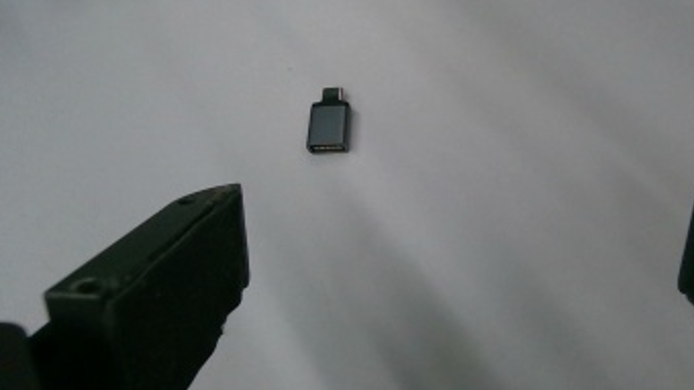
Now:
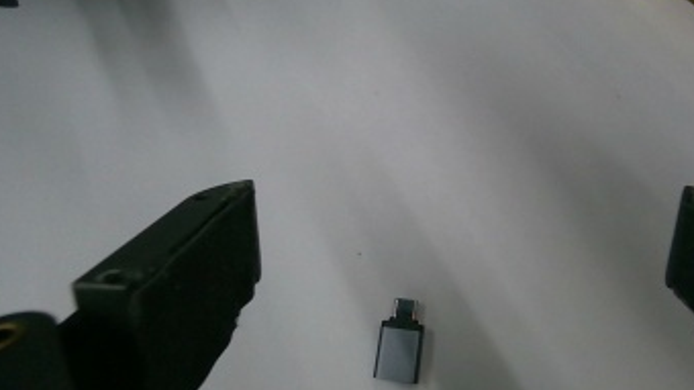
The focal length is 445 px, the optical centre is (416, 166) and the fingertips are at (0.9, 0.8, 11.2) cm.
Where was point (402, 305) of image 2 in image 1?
[327, 93]
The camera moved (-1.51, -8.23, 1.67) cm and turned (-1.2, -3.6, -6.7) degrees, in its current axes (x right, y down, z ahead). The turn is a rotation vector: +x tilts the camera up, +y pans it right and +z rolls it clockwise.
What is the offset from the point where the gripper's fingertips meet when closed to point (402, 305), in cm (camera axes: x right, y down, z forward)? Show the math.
In image 1: (327, 93)
Lens distortion: small
Without the rotation = (327, 93) rotated by (1.2, 3.6, 6.7) degrees = (365, 76)
Parallax in y = 76 − 305 = -229 px
Pixels from centre = 76 − 166 = -90 px
Depth = (focal length × move down − pixels from centre × move ahead) ÷ parallax = (445 × (-8.23) − (-90) × 1.67) ÷ (-229) = (-3662.35 − (-150.3)) ÷ (-229) = -3512.05 ÷ (-229) = 15.3 cm
Right of the camera = (x − centre x) × depth ÷ focal length = (402 − 416) × 15.3 ÷ 445 = -0.5 cm
Down from the camera = (y − centre y) × depth ÷ focal length = (305 − 166) × 15.3 ÷ 445 = 4.8 cm
Offset = (right, down, depth) − fingertips = (-0.5, 4.8, 15.3) − (0.9, 0.8, 11.2) = (-1.4, 4.0, 4.1) cm
Between the fingers? no
